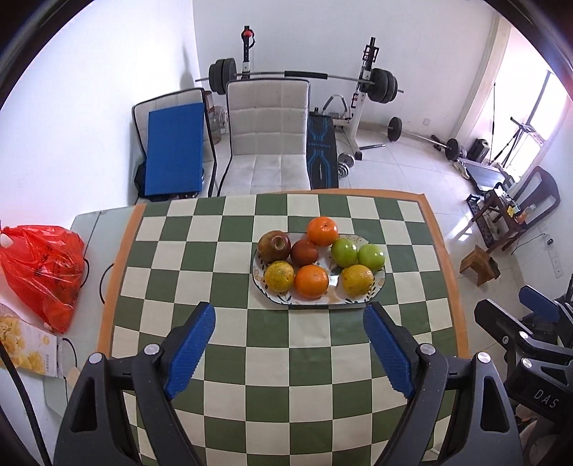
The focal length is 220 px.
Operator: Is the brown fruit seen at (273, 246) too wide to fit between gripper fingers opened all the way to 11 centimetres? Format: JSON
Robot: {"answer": false}
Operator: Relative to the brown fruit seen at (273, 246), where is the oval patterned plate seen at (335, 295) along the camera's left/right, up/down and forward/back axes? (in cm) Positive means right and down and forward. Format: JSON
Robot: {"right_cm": 12.2, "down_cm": 9.7, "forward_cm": 1.6}
